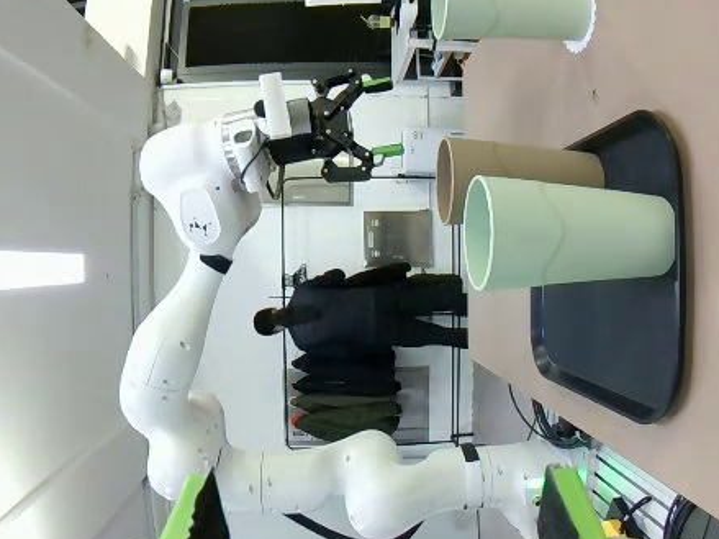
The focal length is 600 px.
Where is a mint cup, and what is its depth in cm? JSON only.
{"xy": [533, 233], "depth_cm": 39.7}
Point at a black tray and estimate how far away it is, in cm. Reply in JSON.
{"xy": [605, 338], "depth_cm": 55.4}
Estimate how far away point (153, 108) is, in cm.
454.7
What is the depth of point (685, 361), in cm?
41.6
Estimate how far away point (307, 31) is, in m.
4.40
